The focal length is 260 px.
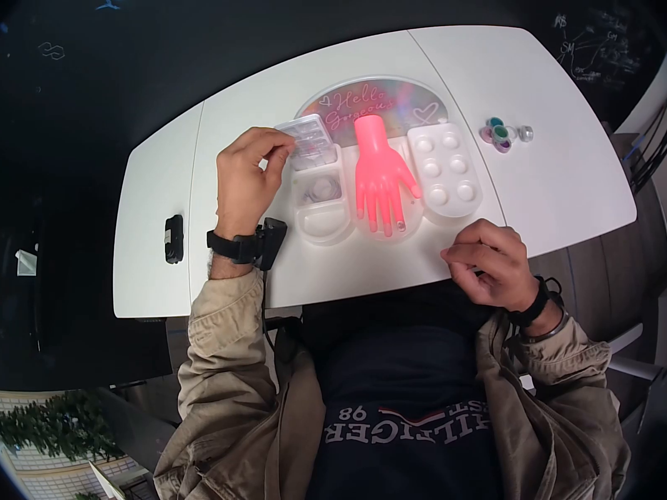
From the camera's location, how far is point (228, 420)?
0.765 ft

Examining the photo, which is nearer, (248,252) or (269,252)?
(248,252)

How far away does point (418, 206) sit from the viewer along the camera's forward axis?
35.6 centimetres

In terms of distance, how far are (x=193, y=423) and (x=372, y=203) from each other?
1.183 feet

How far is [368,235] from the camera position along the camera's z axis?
0.394 m

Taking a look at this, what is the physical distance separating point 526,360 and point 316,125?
45.0cm

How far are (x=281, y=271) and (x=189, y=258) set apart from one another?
235 mm

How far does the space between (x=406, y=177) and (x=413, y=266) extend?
0.430ft

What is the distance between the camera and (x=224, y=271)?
29.7 cm

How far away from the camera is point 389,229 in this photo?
329mm

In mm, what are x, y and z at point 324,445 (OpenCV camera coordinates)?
(-6, 189, 195)

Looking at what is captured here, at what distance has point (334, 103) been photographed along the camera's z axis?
29.6 cm

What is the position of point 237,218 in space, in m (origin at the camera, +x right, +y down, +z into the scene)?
(-0.112, -0.037, 0.282)

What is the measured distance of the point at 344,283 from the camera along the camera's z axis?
396mm

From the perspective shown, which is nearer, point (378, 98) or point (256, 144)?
point (256, 144)

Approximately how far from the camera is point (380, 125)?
13.11 inches

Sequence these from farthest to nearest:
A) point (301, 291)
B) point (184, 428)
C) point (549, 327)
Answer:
point (301, 291)
point (549, 327)
point (184, 428)

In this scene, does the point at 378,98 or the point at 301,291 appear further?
the point at 301,291

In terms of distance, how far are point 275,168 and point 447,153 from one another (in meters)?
0.254

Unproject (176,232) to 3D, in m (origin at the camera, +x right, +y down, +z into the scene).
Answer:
(-0.351, -0.038, 0.499)

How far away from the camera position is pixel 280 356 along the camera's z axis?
18.54 inches

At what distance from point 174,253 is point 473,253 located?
553mm

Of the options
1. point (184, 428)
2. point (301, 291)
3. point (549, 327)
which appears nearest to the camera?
point (184, 428)
